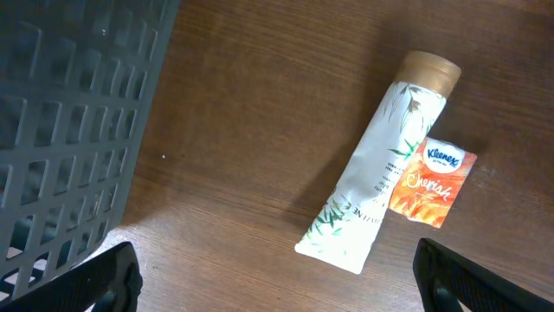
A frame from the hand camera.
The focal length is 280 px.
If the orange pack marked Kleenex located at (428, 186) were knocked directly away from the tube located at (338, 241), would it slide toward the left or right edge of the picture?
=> right
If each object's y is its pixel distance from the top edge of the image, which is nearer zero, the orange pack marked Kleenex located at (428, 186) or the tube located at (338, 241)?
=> the orange pack marked Kleenex
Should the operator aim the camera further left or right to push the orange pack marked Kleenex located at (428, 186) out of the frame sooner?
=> left
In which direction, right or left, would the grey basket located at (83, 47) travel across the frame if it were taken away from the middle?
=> left
